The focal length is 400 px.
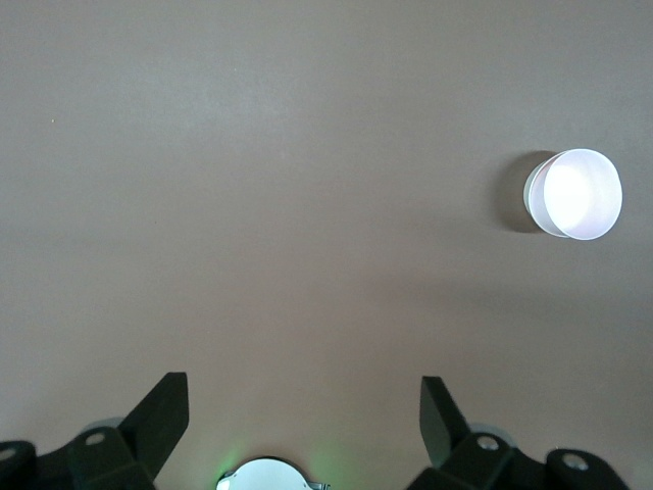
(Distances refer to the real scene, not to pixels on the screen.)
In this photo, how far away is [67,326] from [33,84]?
1.248ft

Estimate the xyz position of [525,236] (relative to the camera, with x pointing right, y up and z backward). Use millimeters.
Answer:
(293, 20, -587)

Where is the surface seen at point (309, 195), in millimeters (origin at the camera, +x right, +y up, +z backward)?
(-30, 80, -591)

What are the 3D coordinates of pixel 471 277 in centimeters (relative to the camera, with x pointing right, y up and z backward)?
(21.8, -4.2, -60.4)

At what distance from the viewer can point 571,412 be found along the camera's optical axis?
0.641 m

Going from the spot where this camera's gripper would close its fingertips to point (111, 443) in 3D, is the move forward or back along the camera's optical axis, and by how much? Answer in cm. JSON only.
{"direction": "back", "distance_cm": 5.8}

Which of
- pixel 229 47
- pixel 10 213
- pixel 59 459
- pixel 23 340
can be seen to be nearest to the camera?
pixel 59 459

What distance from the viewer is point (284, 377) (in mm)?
656

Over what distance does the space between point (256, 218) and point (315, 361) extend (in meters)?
0.251

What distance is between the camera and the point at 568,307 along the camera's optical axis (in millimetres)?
606

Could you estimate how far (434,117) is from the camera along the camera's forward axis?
0.559 meters

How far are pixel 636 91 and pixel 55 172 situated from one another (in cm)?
85.1

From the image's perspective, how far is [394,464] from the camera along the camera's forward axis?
26.78 inches

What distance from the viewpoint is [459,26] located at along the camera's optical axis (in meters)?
0.533

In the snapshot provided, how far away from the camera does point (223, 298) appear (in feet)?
2.076

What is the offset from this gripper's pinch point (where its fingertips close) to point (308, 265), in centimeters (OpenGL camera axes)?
(-2.2, 3.7, -45.0)

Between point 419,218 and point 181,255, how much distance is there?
0.374 metres

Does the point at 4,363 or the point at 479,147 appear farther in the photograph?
the point at 4,363

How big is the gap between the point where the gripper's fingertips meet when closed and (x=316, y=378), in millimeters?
511

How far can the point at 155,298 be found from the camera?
2.096 ft

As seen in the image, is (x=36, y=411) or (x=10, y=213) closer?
(x=10, y=213)

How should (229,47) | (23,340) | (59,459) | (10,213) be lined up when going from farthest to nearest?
(23,340) > (10,213) > (229,47) > (59,459)

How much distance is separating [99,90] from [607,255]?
2.597 feet

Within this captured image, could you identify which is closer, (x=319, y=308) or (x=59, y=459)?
(x=59, y=459)

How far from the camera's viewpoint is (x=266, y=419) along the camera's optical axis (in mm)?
675

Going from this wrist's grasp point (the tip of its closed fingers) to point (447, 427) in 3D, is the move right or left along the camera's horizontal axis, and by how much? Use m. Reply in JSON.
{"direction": "right", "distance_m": 0.045}

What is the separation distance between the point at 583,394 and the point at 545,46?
20.98 inches
